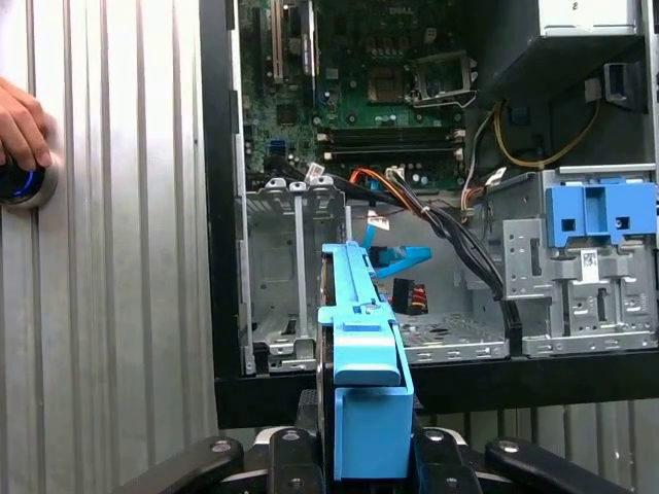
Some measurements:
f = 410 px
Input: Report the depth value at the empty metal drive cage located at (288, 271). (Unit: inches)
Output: About 18.0 inches from the camera.
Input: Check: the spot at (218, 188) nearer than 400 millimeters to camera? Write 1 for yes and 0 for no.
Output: 1
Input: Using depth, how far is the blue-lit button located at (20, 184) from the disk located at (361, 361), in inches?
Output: approx 18.3 inches
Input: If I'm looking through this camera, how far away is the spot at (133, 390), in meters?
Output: Estimated at 0.450 meters.
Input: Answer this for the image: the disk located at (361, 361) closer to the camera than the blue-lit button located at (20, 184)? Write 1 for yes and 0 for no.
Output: 1
